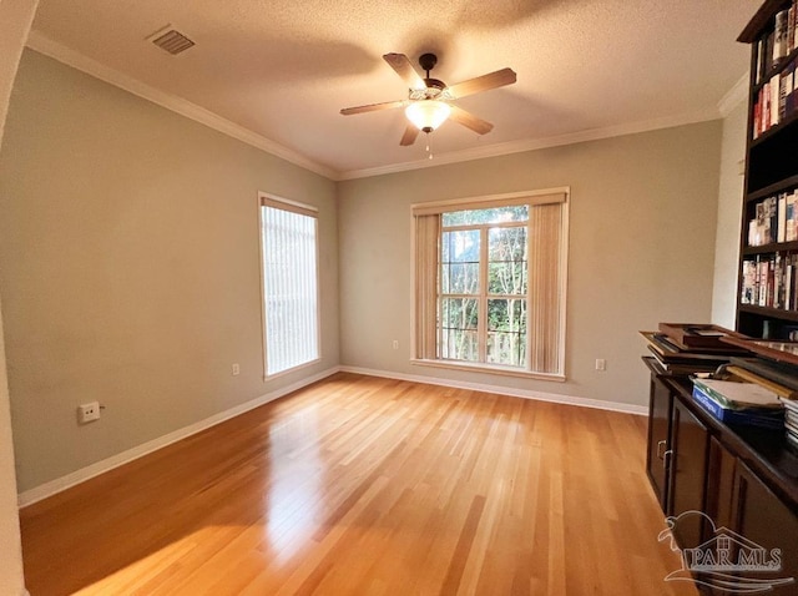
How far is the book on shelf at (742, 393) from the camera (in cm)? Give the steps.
Edges: (693, 388), (777, 396)
Real span ≈ 31.6 cm
Apparent span = √((777 − 693)² + (396 − 388)²) = 84 px
Focal length ≈ 330 px
Distance from the camera = focal length × real span / apparent span = 330 × 31.6 / 84 = 124.1 cm
